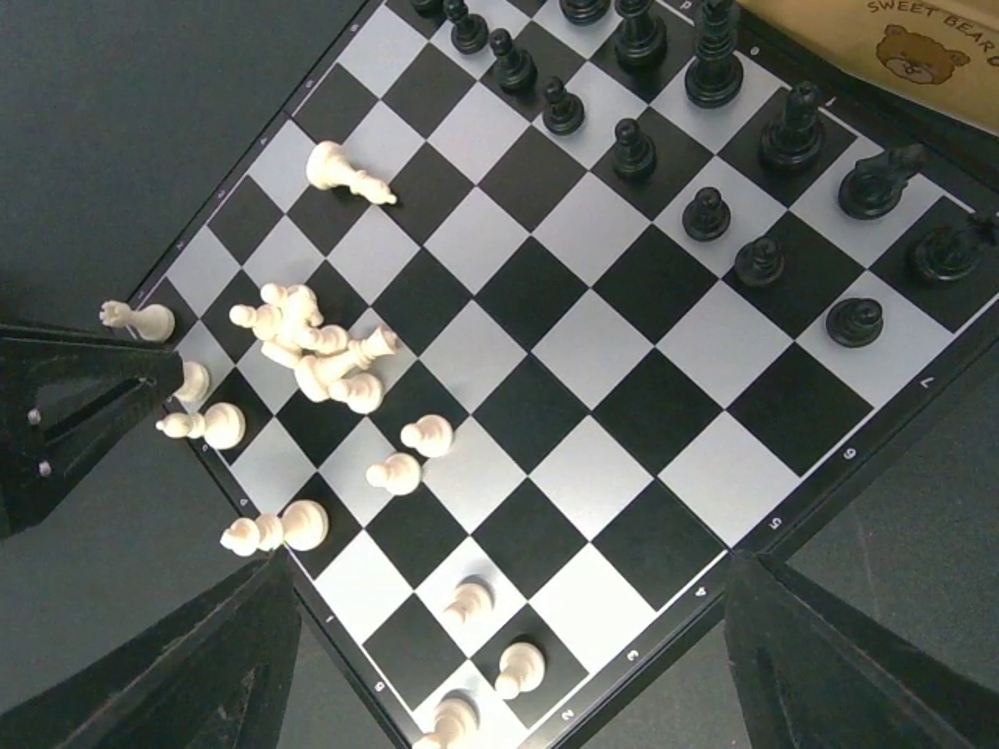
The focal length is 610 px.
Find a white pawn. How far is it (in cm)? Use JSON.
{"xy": [431, 436], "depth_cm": 22.4}
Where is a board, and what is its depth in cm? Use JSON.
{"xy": [657, 414], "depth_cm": 20.9}
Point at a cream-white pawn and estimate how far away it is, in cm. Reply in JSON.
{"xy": [150, 320], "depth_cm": 27.4}
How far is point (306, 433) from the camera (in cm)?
25.2
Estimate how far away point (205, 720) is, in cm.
7.0
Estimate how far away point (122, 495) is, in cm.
30.2
